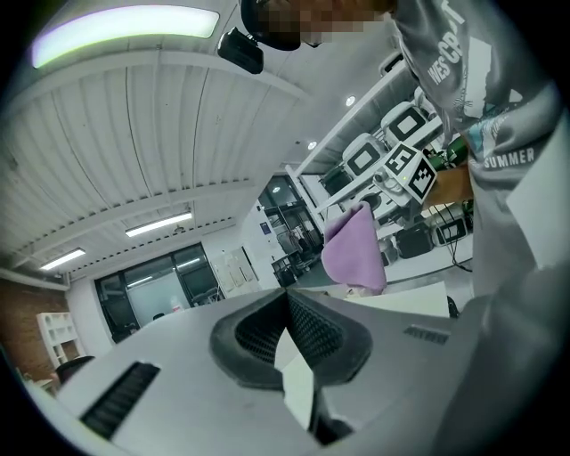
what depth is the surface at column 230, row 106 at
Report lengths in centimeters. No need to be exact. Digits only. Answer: 116
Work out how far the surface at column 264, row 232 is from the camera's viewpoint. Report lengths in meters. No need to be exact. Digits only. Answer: 4.63
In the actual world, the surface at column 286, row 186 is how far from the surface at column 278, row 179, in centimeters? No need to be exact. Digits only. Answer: 54
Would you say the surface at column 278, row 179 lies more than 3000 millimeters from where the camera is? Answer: yes
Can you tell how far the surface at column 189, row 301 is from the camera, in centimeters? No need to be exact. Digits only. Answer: 287
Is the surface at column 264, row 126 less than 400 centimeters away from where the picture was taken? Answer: yes
